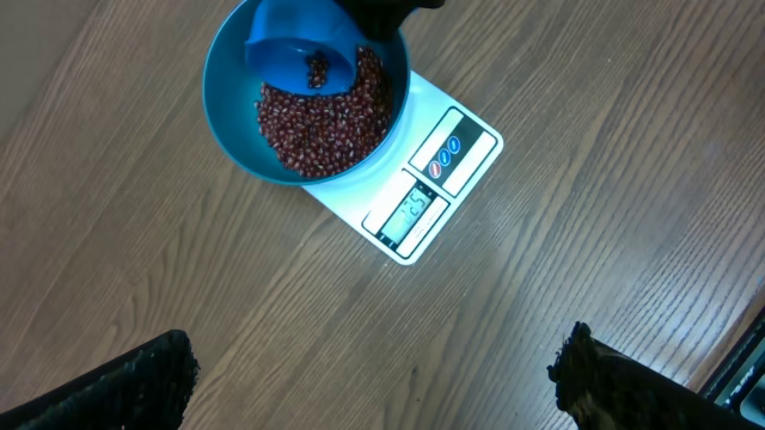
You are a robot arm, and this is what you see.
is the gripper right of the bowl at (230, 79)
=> Yep.
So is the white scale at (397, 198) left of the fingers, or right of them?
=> right
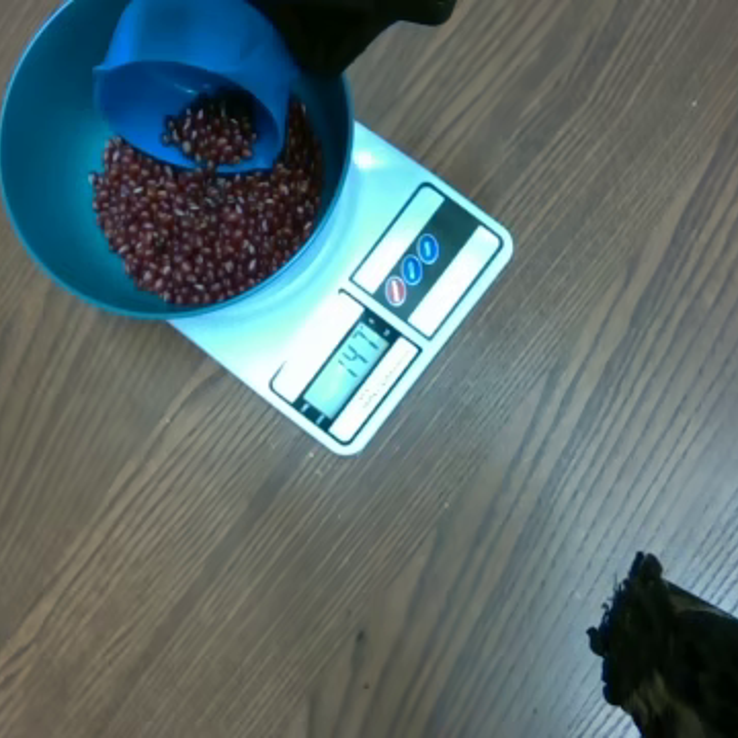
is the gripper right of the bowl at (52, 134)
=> Yep.
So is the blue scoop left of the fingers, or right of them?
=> left
